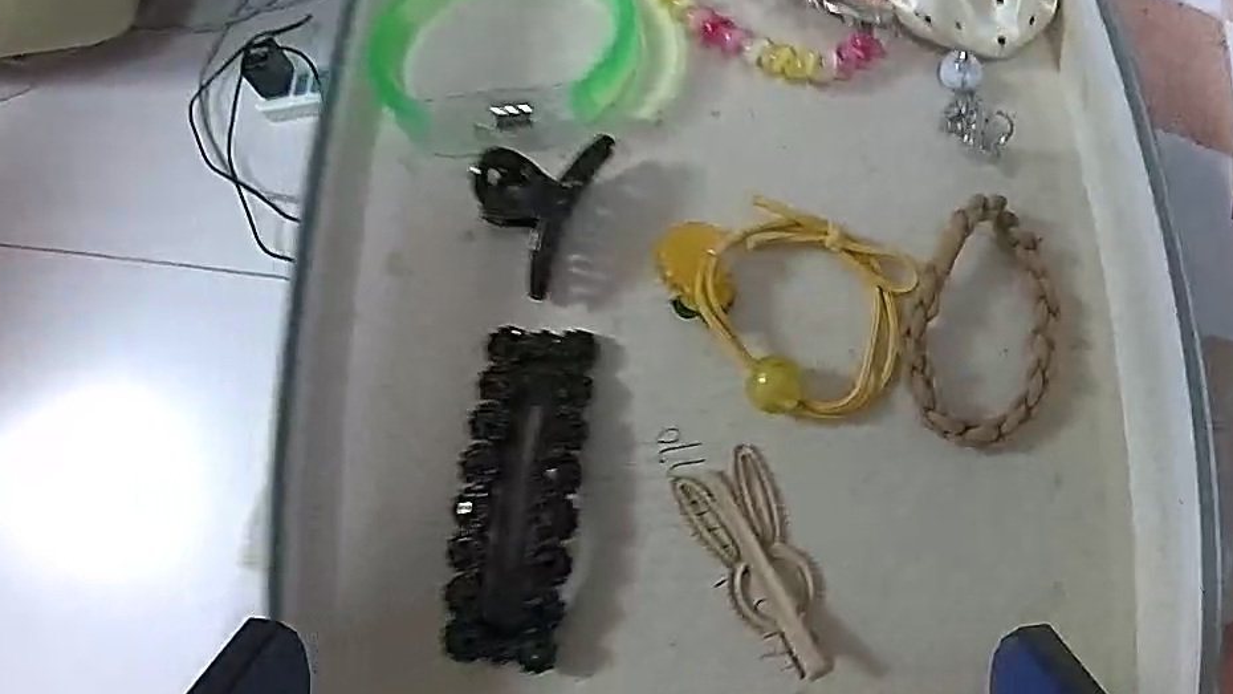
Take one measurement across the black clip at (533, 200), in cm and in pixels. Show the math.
True span ≈ 2.5 cm
Edges: (472, 173), (567, 216)
Span in pixels = √((567 − 472)² + (216 − 173)²) = 104 px
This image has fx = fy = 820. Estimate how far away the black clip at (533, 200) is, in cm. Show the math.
Distance = focal length × true span / span in pixels = 820 × 2.5 / 104 = 19.7 cm
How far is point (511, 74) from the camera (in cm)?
22.1
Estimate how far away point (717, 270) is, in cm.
19.5
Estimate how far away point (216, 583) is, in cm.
77.3
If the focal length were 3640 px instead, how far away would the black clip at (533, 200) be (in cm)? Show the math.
Distance = focal length × true span / span in pixels = 3640 × 2.5 / 104 = 87.5 cm
